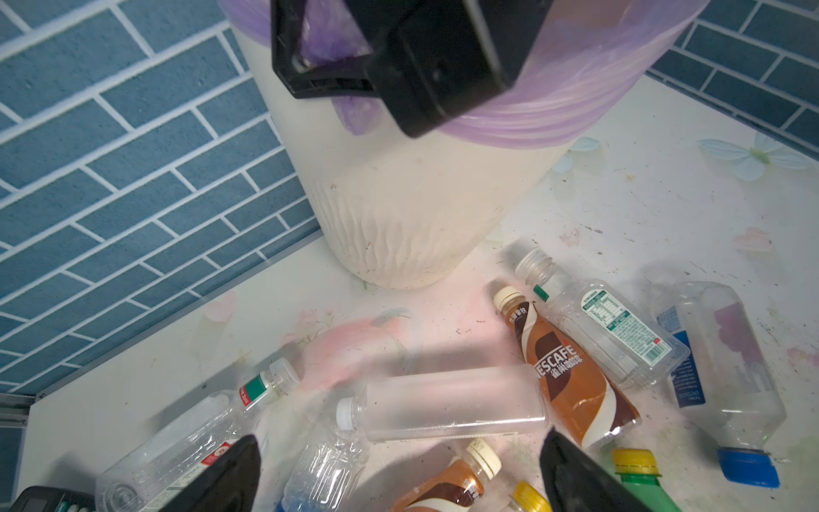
Would a small rightward step of the gripper, as seen by the wrist camera, shrink its side-to-side gap to the brown Nescafe bottle seen at (593, 409)?
Answer:
yes
To get farther from the green bottle seen at (635, 463), which way should the gripper slide sideways in the camera's view, right or left?
Answer:
left
If the goal is to get the green bottle seen at (635, 463) farther from the photo's vertical midline, should I tap its left or right side?
Answer:
left
